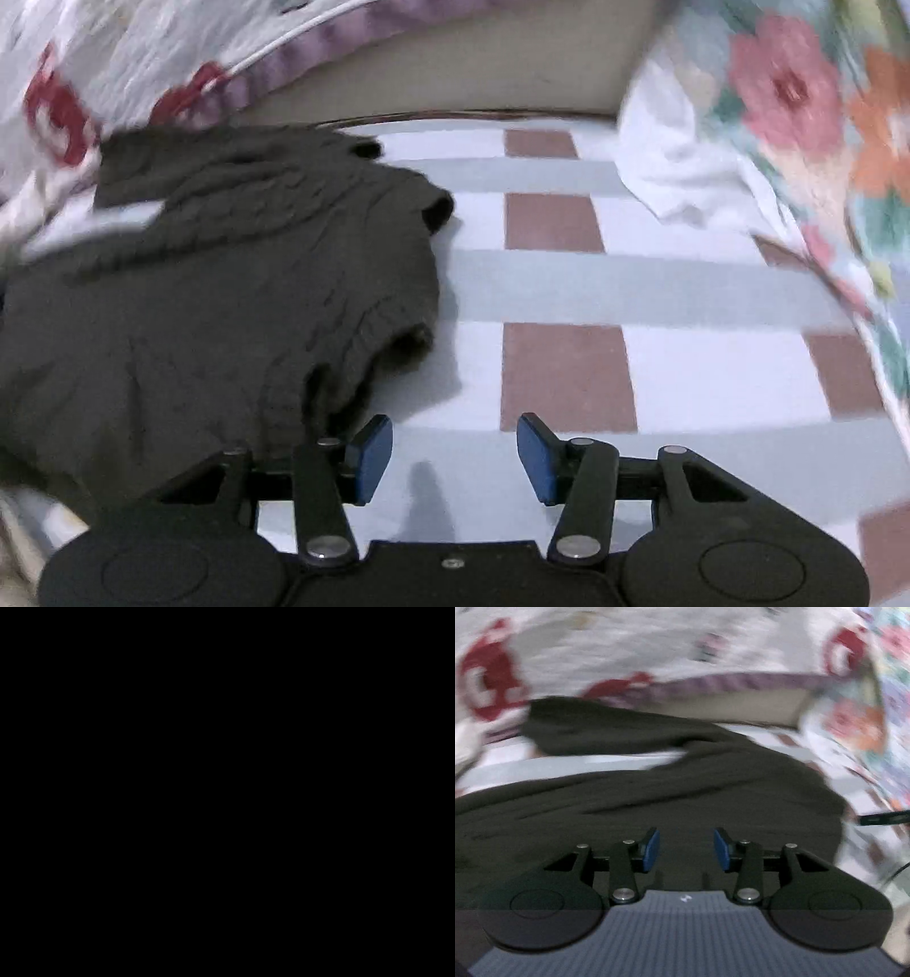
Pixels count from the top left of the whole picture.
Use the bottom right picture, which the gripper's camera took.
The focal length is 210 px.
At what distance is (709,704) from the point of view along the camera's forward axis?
0.485 m

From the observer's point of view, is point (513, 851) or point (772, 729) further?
point (772, 729)

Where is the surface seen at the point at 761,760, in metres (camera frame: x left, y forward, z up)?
(-0.147, 0.392, 0.052)

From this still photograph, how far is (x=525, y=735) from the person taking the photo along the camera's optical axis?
38.7cm

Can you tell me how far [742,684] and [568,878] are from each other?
0.514m

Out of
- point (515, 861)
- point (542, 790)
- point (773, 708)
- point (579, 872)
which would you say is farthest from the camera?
point (773, 708)

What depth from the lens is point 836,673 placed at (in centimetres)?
43.4

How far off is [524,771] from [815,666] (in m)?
0.745

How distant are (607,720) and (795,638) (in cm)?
51.0

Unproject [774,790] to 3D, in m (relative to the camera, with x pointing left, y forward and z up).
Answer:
(-0.163, 0.363, -0.006)

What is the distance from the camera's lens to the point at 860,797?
16.41 inches

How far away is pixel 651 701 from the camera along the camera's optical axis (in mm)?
430

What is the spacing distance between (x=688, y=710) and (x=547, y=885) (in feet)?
1.574

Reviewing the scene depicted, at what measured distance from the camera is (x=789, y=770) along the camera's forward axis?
387mm

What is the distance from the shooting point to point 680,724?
1.488 ft

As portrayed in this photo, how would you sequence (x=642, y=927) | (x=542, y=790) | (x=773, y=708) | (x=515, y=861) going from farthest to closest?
1. (x=773, y=708)
2. (x=542, y=790)
3. (x=515, y=861)
4. (x=642, y=927)

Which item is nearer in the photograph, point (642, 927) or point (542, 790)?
point (642, 927)

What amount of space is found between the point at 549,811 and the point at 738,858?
11.02 inches

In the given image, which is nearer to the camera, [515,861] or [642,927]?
[642,927]

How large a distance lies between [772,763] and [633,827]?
0.286m

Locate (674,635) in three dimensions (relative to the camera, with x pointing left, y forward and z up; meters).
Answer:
(0.024, 0.342, 0.303)

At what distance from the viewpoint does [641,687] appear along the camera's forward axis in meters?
0.403

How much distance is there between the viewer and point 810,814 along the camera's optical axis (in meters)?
0.340
